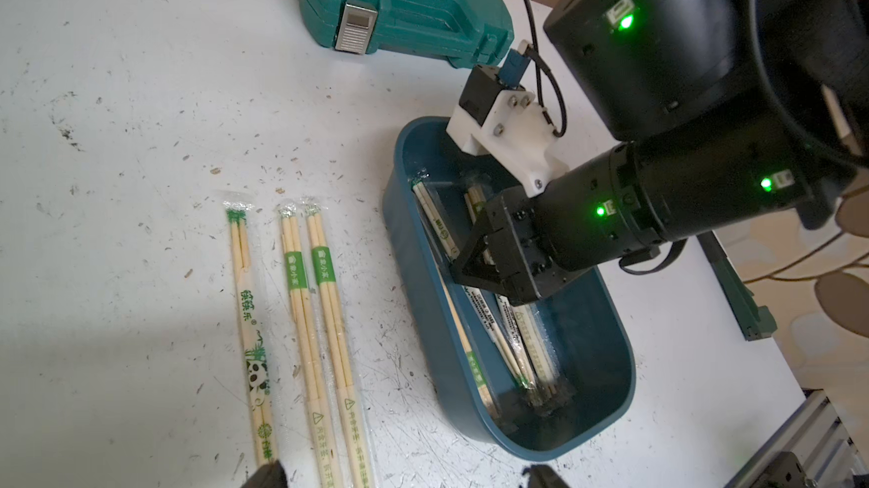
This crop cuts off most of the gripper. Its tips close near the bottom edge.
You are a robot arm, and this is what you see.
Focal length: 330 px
- For alignment with the green tool case near <455, 28>, is a left correction of the hand required?
- no
- How distant is the smooth plastic tray near <578, 313> from the gripper fingertips? Answer in meters. Round it.
- 0.26 meters
- Given the wrist camera frame, should the end effector be moved up or down to point directly at the green tool case near <455, 28>?
- up
